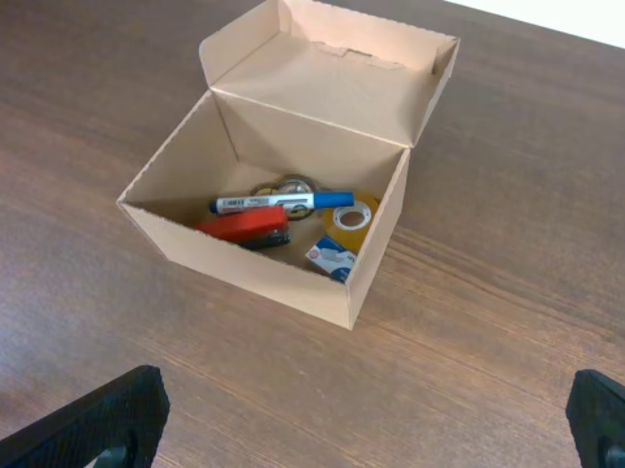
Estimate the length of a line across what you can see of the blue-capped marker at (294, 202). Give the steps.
True span ≈ 13.8 cm
Endpoints: (210, 205), (353, 200)
Apparent span = √((353 - 210)² + (205 - 200)²) = 143 px
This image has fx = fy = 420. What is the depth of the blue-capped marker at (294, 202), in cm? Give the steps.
Distance from the camera = focal length × true span / apparent span = 420 × 13.8 / 143 = 40.5 cm
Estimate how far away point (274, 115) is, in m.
0.378
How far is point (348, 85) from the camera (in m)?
0.404
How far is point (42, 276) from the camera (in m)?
0.396
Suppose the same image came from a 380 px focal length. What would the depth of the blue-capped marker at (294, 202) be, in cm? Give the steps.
Distance from the camera = focal length × true span / apparent span = 380 × 13.8 / 143 = 36.7 cm
